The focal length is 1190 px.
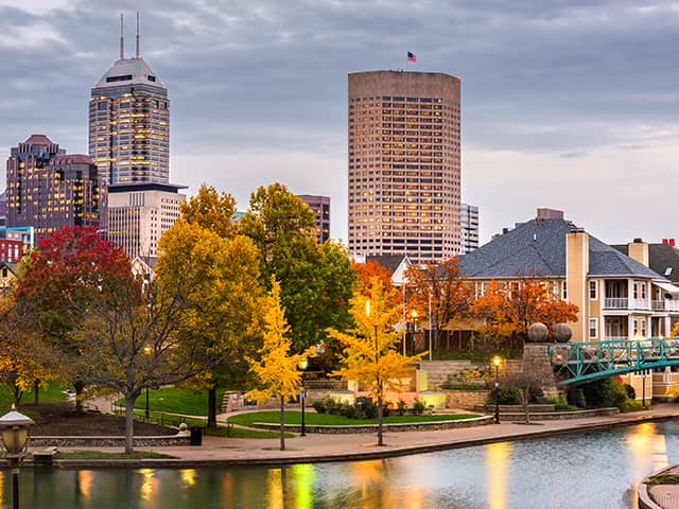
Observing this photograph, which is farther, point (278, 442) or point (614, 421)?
point (614, 421)

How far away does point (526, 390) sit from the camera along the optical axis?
73680 millimetres

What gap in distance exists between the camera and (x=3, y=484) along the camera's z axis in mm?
45282

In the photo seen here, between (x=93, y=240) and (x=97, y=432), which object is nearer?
(x=97, y=432)

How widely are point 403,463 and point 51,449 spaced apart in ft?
50.2

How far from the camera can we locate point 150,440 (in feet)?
183

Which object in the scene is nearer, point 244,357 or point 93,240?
point 244,357

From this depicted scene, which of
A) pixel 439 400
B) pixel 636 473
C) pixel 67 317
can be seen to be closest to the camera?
pixel 636 473

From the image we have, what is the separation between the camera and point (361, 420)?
225ft

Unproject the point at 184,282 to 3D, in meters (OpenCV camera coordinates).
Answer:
(-7.90, 1.43, 60.30)

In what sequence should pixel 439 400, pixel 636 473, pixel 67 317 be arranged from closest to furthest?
1. pixel 636 473
2. pixel 67 317
3. pixel 439 400

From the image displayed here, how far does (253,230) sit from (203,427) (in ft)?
59.8

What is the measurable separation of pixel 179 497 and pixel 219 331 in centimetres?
1797

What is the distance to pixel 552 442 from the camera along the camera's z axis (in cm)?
6358

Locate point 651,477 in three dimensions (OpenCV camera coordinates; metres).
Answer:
(12.12, 8.67, 46.25)

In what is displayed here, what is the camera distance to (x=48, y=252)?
6803 centimetres

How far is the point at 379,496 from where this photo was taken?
42.7 meters

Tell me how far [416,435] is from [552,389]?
19.4 meters

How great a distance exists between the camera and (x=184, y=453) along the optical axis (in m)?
53.0

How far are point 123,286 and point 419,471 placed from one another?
22896mm

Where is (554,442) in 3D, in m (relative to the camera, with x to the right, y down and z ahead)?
(11.47, 10.06, 63.58)

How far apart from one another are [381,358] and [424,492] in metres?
16.9

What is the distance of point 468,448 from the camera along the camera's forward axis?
5941 cm
